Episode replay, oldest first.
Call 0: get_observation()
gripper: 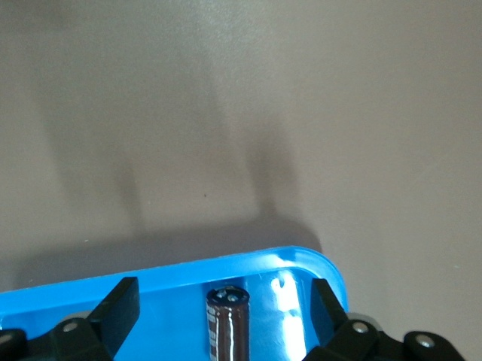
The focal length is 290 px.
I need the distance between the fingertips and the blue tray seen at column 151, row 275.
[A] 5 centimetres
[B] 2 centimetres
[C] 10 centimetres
A
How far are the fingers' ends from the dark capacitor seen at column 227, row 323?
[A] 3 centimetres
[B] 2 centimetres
A
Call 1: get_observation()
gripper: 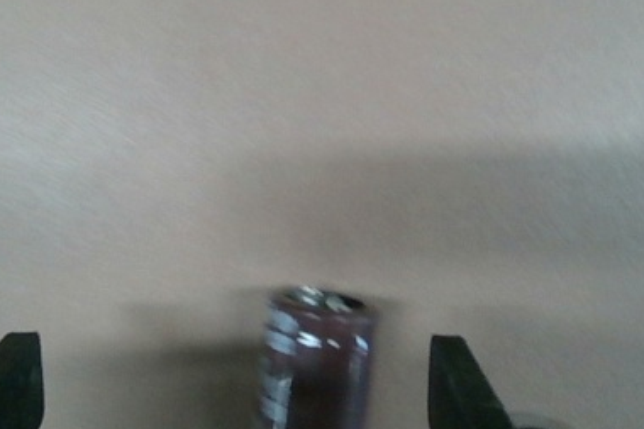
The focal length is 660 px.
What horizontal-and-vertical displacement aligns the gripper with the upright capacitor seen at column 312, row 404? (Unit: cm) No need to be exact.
Right 2 centimetres, then down 1 centimetre.
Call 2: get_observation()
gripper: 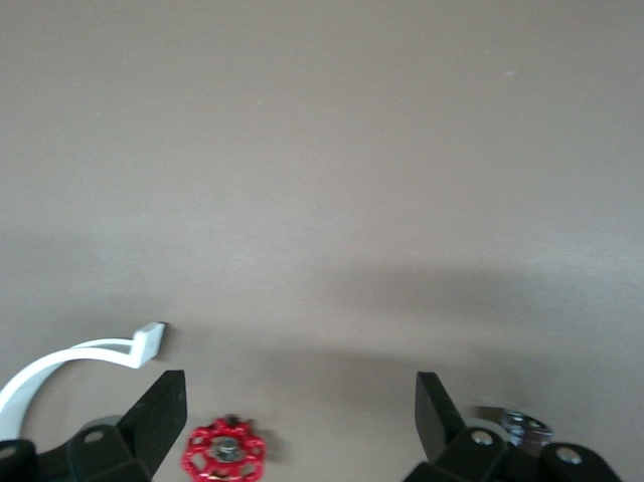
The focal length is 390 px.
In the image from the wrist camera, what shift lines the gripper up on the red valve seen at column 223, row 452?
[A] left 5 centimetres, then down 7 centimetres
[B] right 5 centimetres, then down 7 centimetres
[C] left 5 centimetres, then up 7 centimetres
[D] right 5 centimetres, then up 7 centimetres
A
